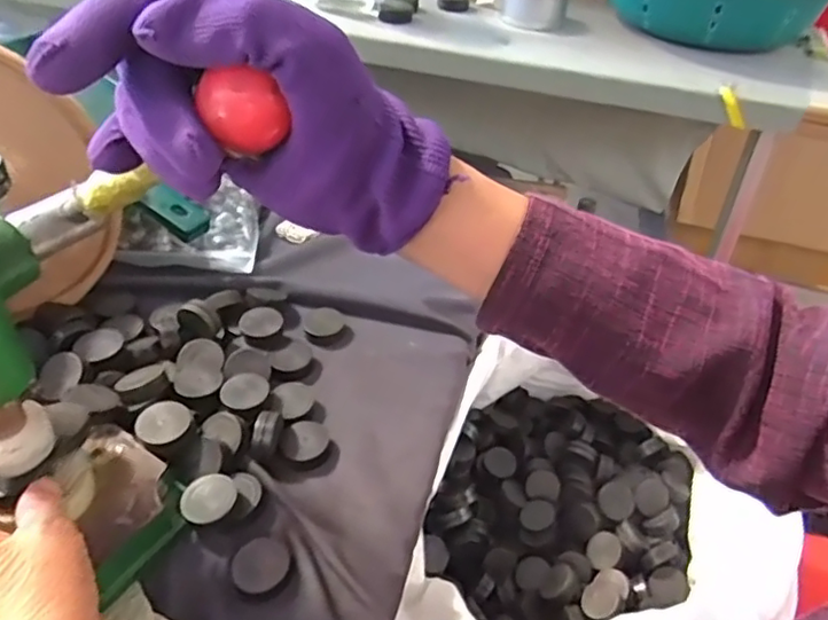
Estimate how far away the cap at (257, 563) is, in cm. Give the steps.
Opposite edges: (230, 566), (291, 566)
True size ≈ 3.6 cm
Size in pixels = 291 - 230 = 61 px
Focal length ≈ 660 px
Depth = focal length * true size / size in pixels = 660 * 3.6 / 61 = 39.0 cm
